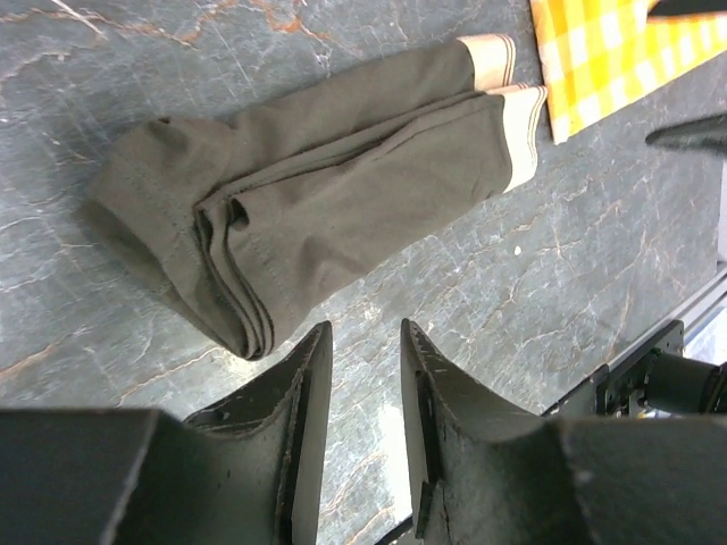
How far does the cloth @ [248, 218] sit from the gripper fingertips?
68 millimetres.
